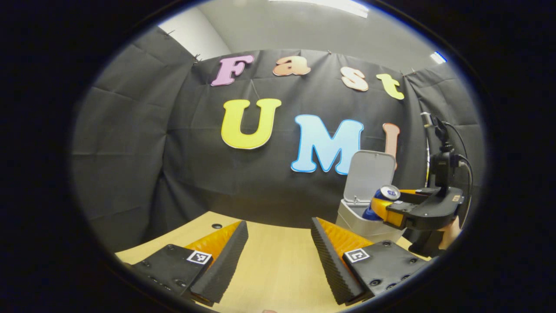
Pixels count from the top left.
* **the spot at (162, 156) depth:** 80.1 centimetres
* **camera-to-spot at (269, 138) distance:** 73.2 centimetres
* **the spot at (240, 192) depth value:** 74.9 centimetres
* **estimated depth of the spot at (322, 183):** 68.8 centimetres
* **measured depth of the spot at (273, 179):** 72.7 centimetres
